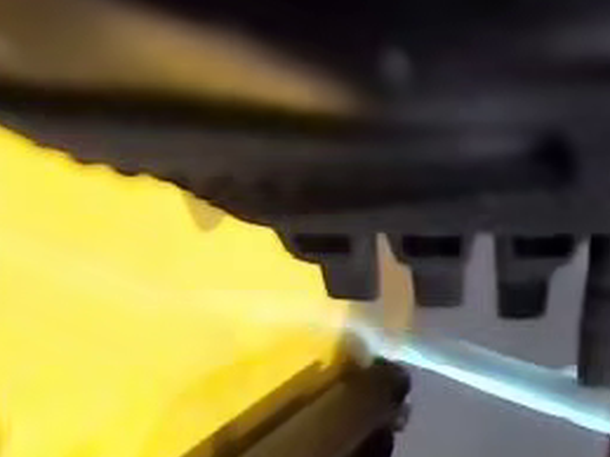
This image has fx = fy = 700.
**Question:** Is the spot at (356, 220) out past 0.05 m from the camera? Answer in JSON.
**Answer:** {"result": true}

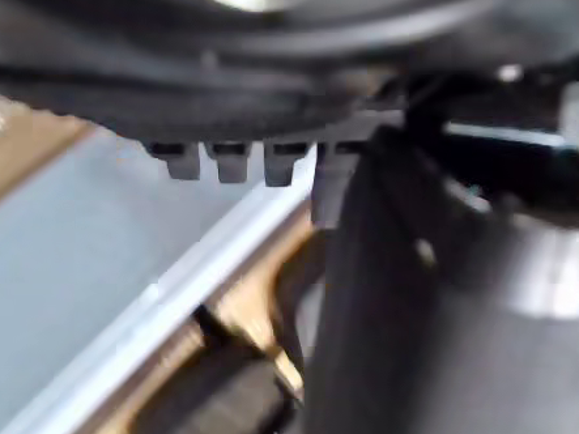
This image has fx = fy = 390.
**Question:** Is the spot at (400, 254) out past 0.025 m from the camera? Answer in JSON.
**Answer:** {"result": true}

